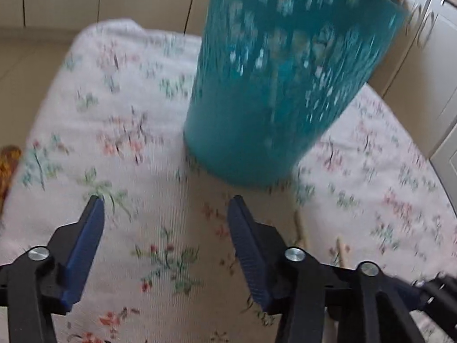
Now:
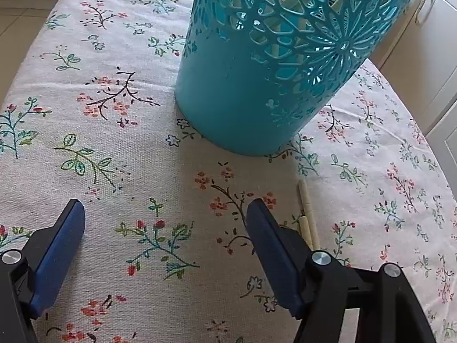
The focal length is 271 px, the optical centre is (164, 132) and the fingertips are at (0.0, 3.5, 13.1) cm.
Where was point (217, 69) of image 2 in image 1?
[221, 113]
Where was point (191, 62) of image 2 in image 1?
[197, 107]
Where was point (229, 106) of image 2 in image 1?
[231, 145]
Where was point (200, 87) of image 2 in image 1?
[205, 129]
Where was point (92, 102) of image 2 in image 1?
[110, 141]
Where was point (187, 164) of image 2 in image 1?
[194, 197]
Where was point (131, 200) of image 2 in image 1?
[144, 227]
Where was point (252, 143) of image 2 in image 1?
[253, 176]
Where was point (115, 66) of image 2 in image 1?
[129, 107]
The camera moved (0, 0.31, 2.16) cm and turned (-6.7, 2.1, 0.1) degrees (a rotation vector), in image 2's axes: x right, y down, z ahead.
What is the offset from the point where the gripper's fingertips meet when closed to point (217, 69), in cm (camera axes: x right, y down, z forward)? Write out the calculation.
In image 1: (221, 113)
Lens distortion: too large to triangulate
Estimated depth ≈ 13.9 cm
Right of the camera ≈ 2.8 cm
Down from the camera ≈ -3.4 cm
Offset = (right, down, depth) − fingertips = (2.8, -3.4, 13.9) − (0.0, 3.5, 13.1) = (2.8, -6.9, 0.8) cm
Between the fingers? no
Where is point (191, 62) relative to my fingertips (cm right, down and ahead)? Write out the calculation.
In image 1: (197, 107)
Lens distortion: too large to triangulate
Estimated depth ≈ 15.9 cm
Right of the camera = (x − centre x) × depth / focal length = (191 − 164) × 15.9 / 271 = 1.6 cm
Down from the camera = (y − centre y) × depth / focal length = (62 − 132) × 15.9 / 271 = -4.1 cm
Offset = (right, down, depth) − fingertips = (1.6, -4.1, 15.9) − (0.0, 3.5, 13.1) = (1.6, -7.6, 2.8) cm
Between the fingers? no
